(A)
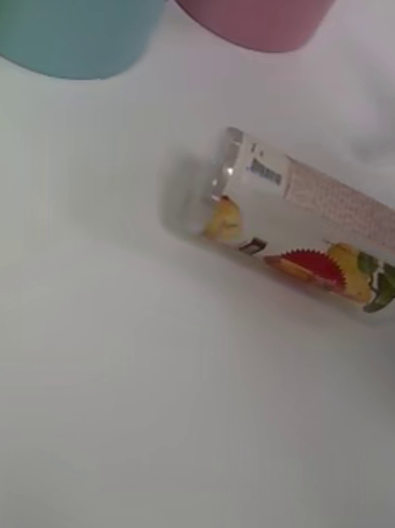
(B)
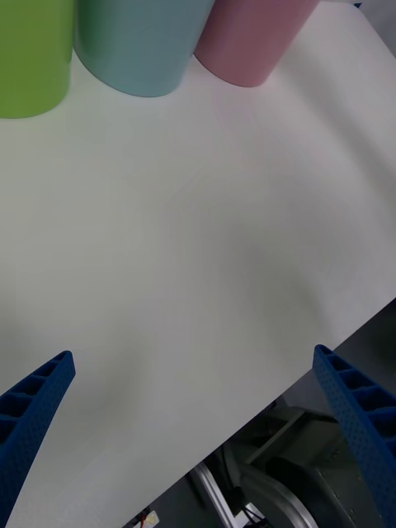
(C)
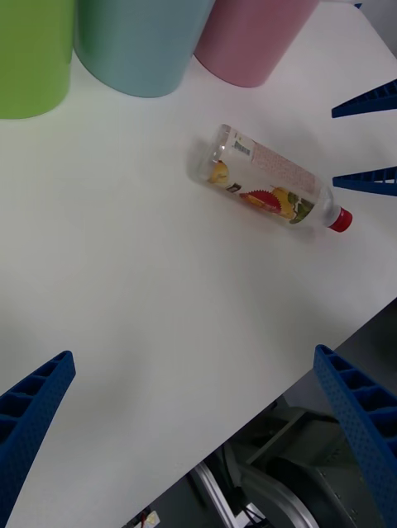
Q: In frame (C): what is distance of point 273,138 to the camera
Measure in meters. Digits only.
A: 0.496
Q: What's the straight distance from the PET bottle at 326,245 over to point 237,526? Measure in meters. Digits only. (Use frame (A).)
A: 0.177
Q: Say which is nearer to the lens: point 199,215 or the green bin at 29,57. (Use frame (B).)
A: green bin at 29,57
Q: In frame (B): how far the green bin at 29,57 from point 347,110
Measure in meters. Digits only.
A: 0.553
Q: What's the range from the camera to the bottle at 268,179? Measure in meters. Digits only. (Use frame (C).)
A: 0.377
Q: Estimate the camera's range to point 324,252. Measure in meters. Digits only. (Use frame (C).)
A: 0.450
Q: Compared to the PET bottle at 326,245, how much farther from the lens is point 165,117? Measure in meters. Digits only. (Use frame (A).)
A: 0.079
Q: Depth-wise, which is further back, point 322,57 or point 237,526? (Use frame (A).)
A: point 322,57
